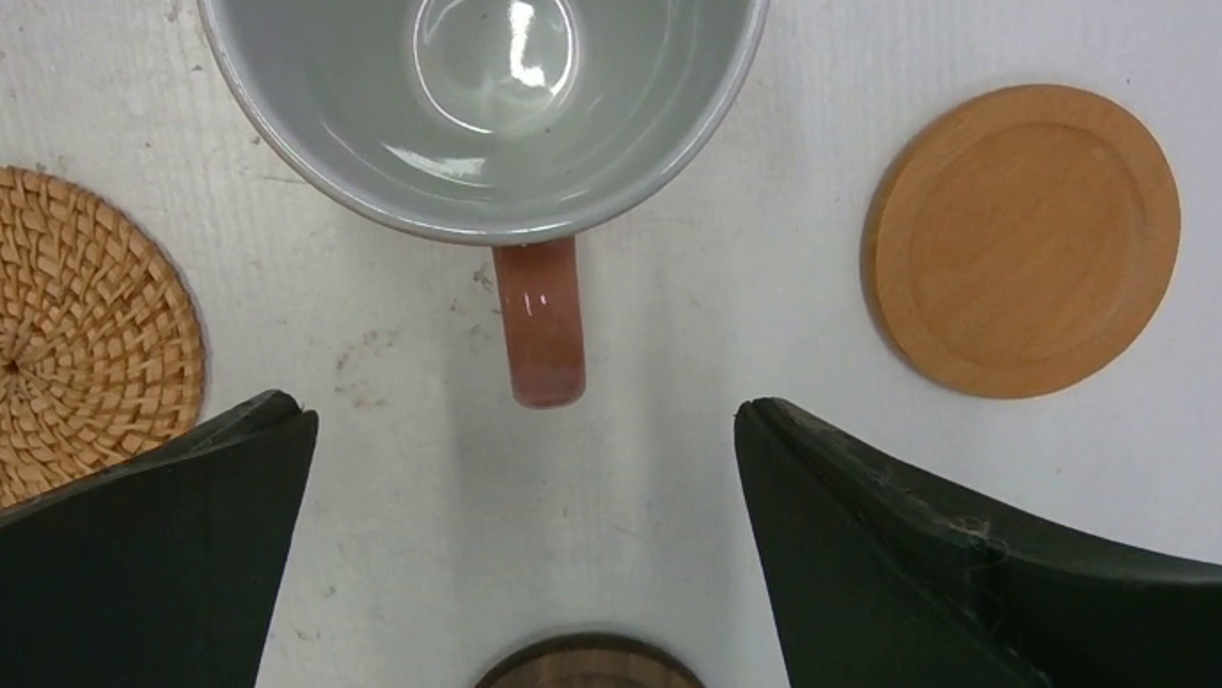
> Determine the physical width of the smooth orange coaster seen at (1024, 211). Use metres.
0.090
